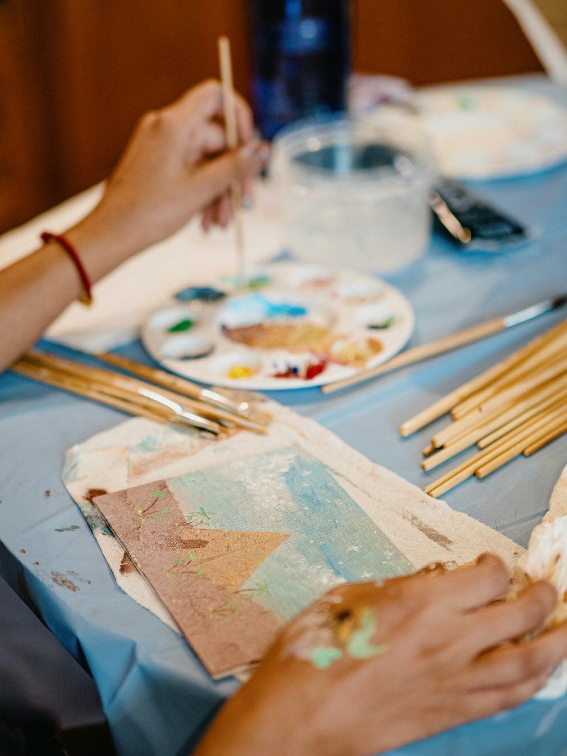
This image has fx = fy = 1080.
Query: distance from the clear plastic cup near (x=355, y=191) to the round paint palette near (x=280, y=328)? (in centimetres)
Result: about 12cm
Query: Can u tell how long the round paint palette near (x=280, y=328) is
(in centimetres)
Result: about 17cm
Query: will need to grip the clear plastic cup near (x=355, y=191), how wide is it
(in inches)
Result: about 5in
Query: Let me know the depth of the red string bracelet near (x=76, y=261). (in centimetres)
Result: about 66cm
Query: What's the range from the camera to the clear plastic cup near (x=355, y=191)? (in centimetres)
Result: about 72cm
